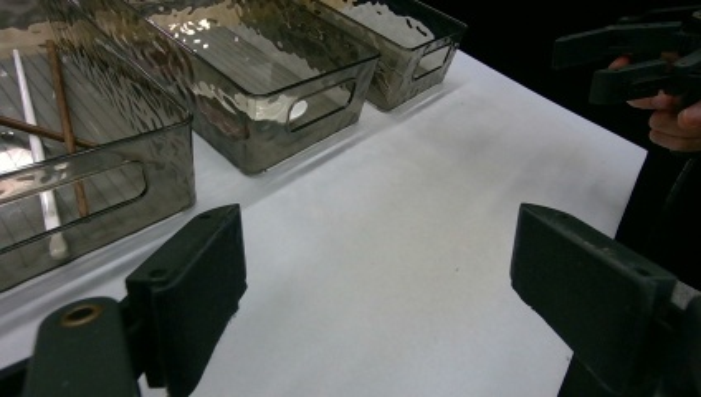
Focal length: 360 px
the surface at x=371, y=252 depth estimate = 27.1 centimeters
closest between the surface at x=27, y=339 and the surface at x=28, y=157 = the surface at x=27, y=339
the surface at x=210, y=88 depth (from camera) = 26.5 centimeters
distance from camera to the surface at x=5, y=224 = 21.4 centimeters
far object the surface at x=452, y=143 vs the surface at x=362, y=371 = the surface at x=452, y=143
